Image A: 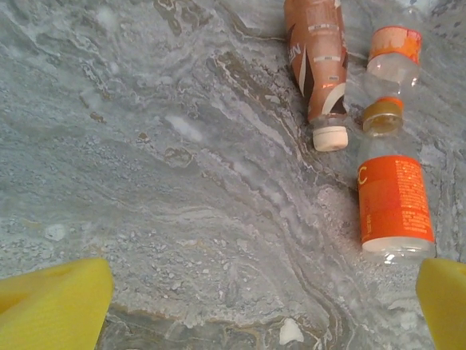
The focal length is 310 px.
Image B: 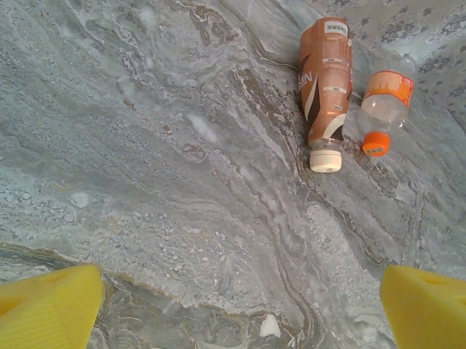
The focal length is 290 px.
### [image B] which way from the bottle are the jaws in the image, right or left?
Left

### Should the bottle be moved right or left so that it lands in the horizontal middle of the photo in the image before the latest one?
Left

